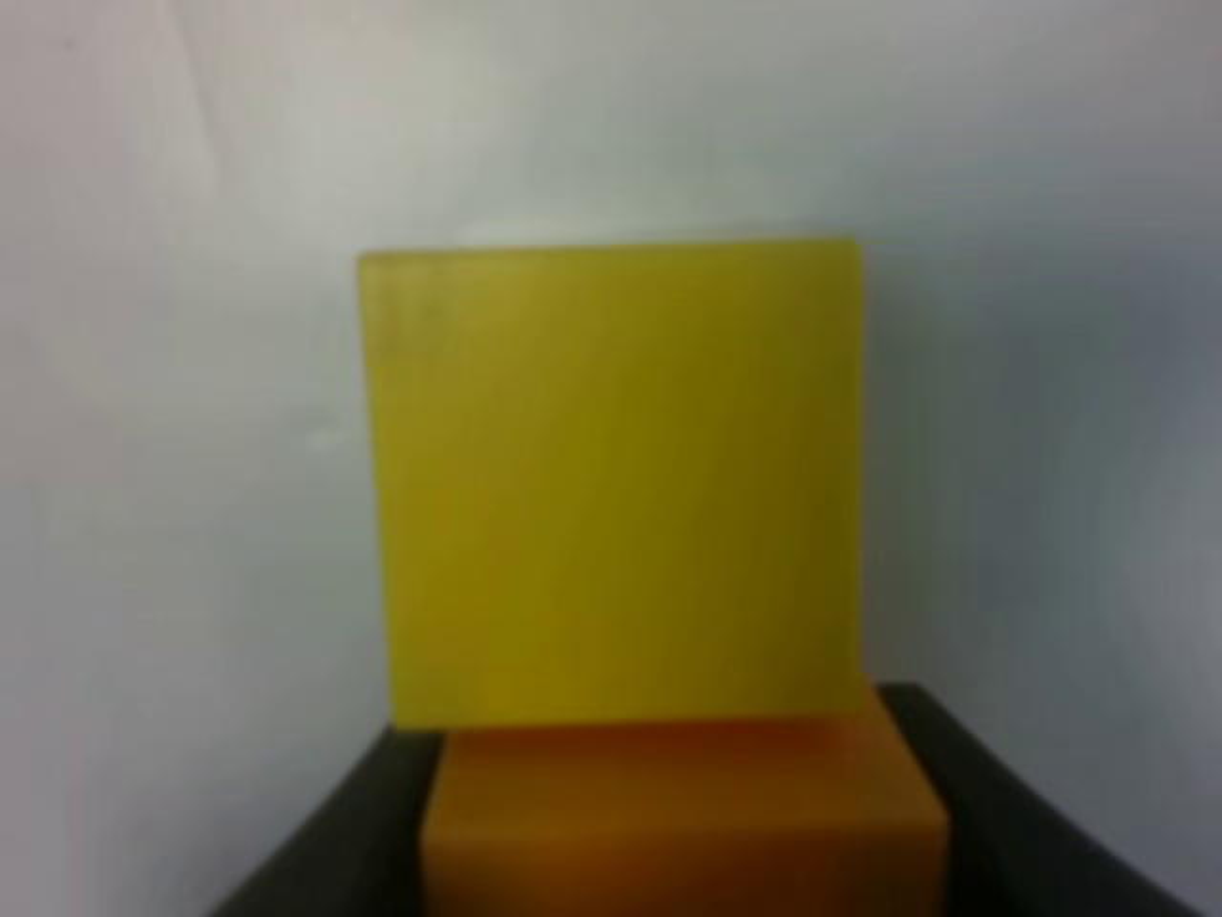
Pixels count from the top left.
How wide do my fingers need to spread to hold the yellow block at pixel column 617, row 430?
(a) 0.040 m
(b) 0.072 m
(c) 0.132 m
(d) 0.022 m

a

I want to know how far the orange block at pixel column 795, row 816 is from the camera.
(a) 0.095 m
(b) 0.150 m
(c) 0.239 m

a

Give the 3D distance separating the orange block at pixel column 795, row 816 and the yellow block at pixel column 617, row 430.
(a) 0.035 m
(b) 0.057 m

a

